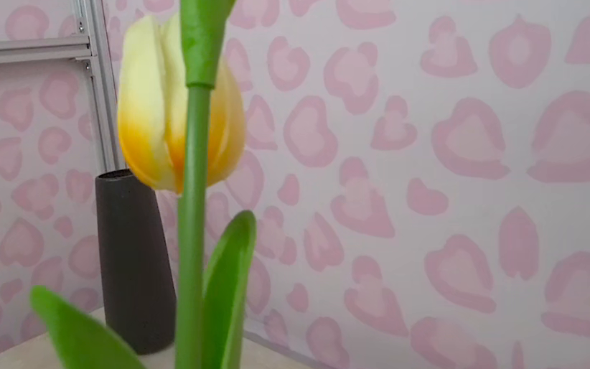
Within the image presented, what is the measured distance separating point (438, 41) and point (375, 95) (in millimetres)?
71

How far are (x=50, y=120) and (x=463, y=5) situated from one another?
59.4 centimetres

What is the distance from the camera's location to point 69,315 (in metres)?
0.090

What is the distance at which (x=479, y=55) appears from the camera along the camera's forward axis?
42.9 cm

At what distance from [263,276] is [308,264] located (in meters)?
0.079

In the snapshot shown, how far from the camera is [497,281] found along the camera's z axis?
45.6 cm

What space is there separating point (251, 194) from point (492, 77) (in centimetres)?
29.5

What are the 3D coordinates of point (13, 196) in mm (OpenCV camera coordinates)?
(-437, 18, 673)

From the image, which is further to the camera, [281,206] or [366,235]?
[281,206]

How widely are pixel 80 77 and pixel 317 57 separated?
443 millimetres

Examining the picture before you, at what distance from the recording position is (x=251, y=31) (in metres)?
0.565

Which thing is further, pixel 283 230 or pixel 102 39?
pixel 102 39

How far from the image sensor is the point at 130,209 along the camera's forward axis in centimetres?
55.4

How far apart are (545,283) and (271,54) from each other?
323 millimetres

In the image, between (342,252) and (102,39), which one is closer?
(342,252)

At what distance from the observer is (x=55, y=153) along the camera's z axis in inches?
28.38

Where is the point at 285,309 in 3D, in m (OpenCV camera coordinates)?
(-0.018, 0.145, 0.616)

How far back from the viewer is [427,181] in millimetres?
474

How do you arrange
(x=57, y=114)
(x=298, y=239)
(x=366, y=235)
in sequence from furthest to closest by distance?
(x=57, y=114) → (x=298, y=239) → (x=366, y=235)

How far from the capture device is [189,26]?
9.3 cm

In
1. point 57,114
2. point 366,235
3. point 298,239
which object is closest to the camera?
point 366,235

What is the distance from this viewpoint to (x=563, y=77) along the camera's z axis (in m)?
0.399

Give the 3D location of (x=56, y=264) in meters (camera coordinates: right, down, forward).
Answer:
(-0.396, 0.126, 0.733)
